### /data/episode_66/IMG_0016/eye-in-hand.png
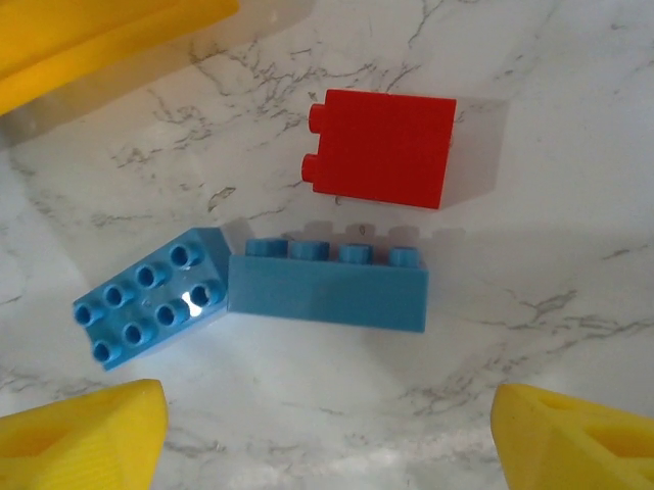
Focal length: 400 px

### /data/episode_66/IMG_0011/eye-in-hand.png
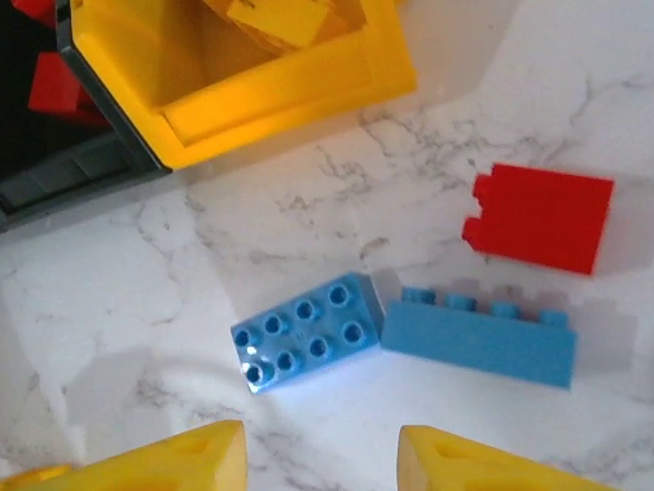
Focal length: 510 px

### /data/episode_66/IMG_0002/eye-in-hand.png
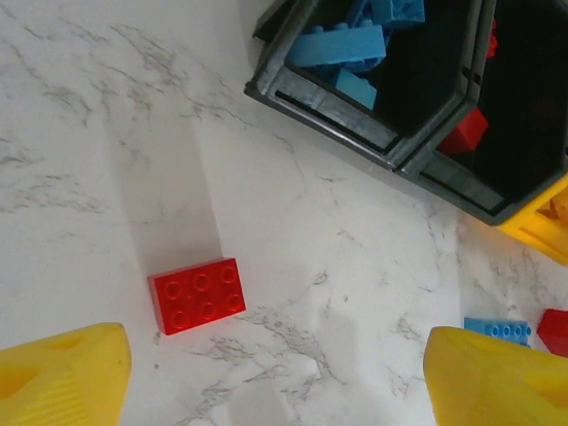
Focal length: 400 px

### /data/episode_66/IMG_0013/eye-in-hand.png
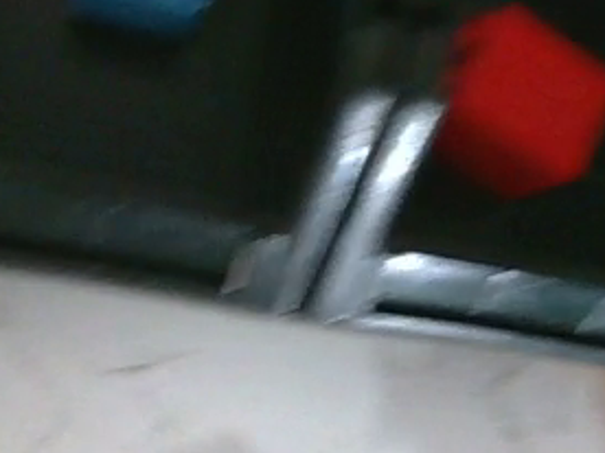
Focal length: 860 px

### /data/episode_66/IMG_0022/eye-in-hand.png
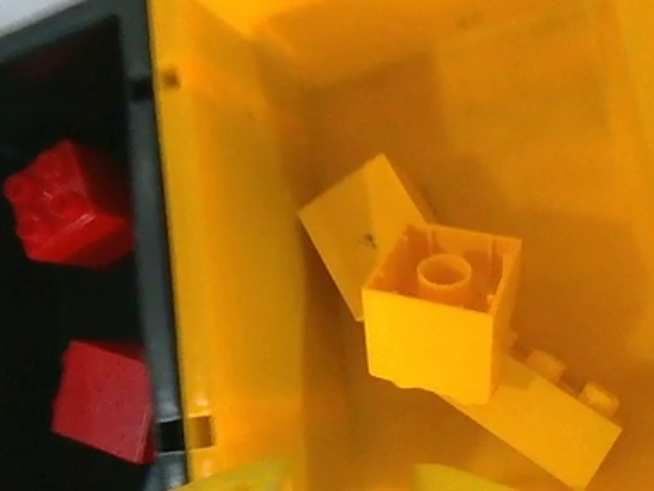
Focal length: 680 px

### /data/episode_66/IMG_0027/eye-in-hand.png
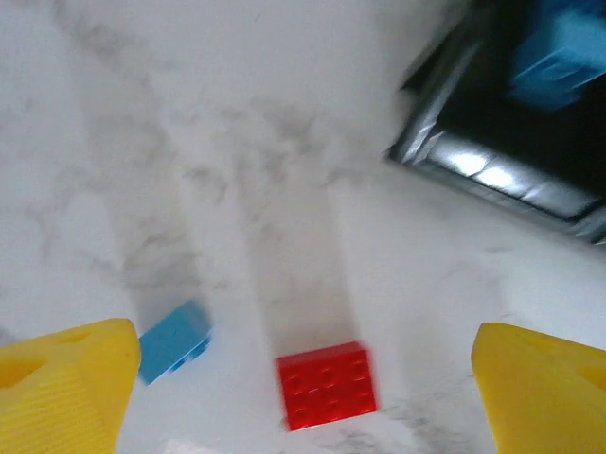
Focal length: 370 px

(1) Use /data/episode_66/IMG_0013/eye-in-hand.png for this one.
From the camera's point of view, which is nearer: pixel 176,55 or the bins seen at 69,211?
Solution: the bins seen at 69,211
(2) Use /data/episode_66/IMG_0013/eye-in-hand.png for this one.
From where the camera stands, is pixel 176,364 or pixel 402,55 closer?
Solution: pixel 402,55
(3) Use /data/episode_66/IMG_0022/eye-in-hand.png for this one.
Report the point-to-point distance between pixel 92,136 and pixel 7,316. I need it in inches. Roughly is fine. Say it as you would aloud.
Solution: three inches
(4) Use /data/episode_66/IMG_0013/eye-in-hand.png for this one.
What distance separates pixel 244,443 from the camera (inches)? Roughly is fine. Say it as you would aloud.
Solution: nine inches
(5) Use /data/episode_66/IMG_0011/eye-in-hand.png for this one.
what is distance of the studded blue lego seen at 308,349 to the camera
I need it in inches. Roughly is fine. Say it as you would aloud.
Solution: eight inches
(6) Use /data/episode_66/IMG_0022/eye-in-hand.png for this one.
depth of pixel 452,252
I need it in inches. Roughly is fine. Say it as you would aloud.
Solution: seven inches
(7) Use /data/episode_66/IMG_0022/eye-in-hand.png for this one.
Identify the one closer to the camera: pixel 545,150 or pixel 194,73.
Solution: pixel 194,73
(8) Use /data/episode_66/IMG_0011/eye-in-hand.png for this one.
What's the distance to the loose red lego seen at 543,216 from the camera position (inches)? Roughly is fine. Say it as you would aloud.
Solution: seven inches
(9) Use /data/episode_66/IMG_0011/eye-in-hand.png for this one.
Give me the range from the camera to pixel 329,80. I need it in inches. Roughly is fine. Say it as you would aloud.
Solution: eight inches
